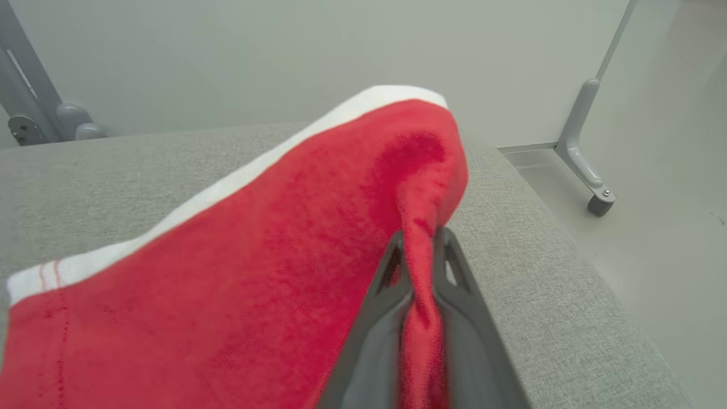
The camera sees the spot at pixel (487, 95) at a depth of 0.741 m.
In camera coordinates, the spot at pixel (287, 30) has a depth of 0.588 m.
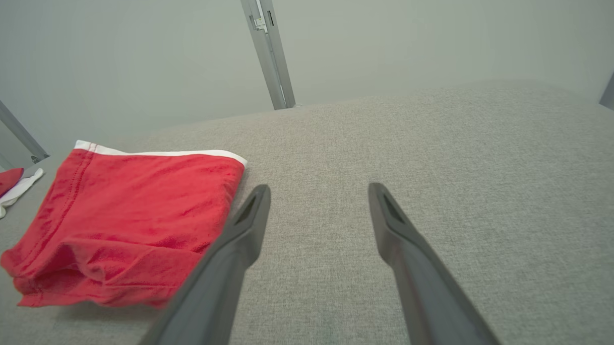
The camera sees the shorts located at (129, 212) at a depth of 0.209 m.
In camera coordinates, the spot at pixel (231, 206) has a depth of 0.245 m.
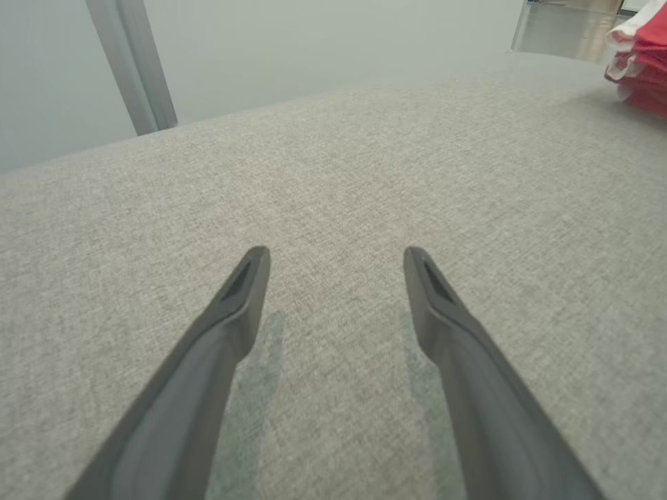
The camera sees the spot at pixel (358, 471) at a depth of 0.088 m.
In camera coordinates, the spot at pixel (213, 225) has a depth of 0.157 m.
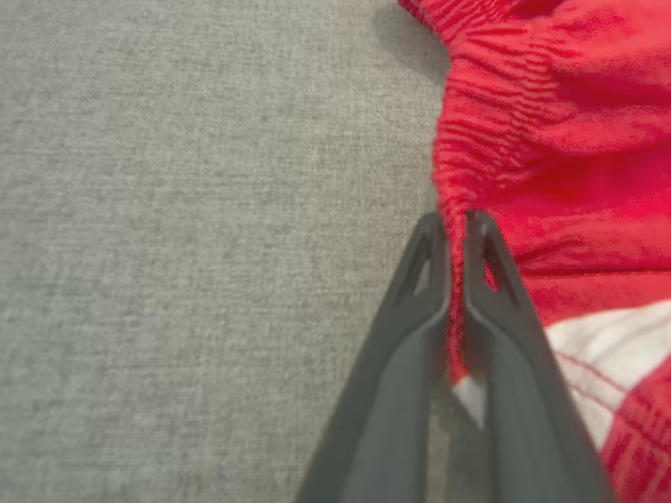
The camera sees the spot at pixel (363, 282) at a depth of 0.113 m.
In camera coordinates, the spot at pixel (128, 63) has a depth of 0.149 m.
